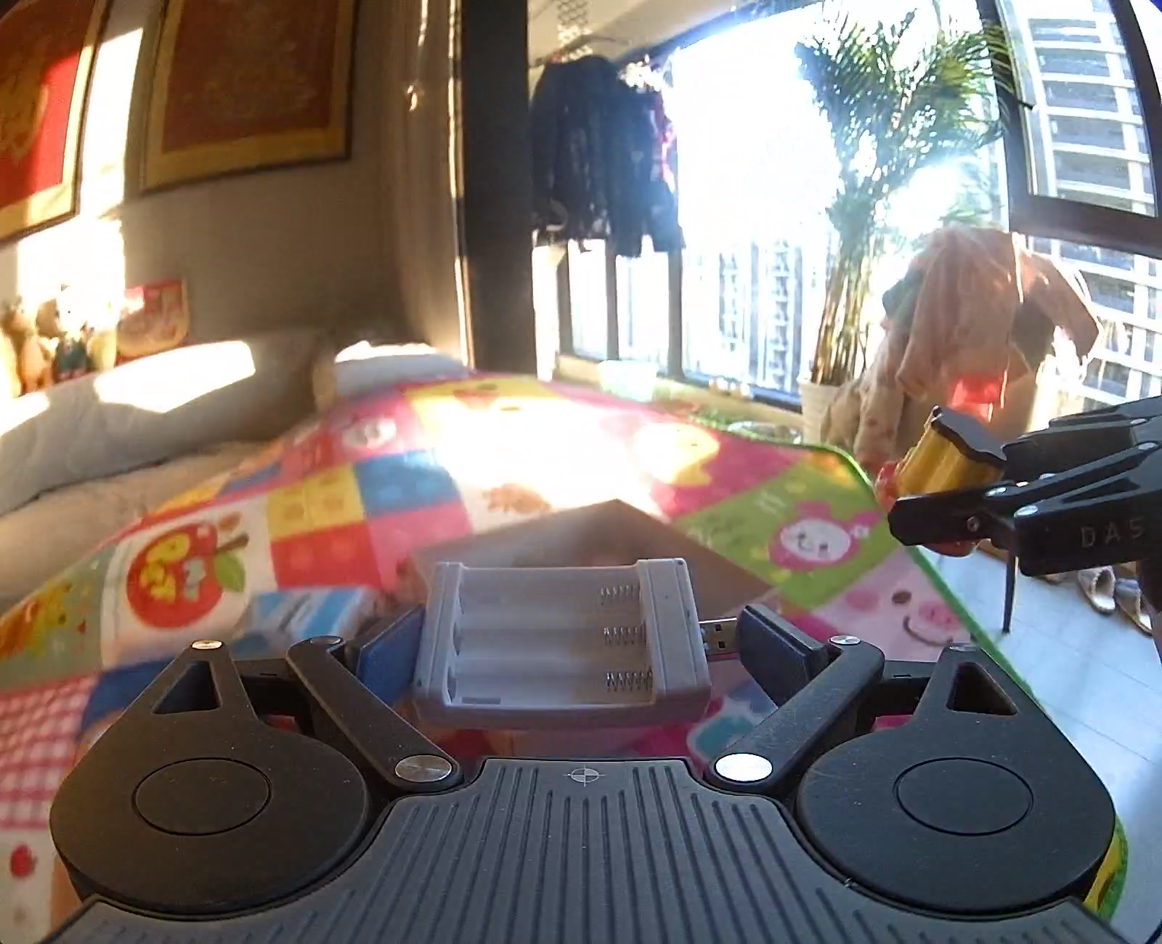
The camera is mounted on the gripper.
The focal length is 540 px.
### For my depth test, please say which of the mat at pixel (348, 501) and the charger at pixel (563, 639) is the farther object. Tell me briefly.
The mat sits farther back.

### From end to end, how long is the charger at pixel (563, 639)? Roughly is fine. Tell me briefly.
Approximately 7 cm.

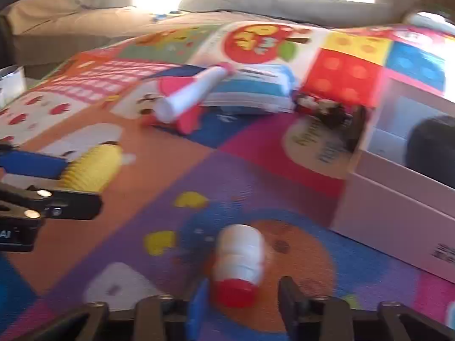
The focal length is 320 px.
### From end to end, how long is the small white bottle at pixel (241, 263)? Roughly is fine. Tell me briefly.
Approximately 5 cm.

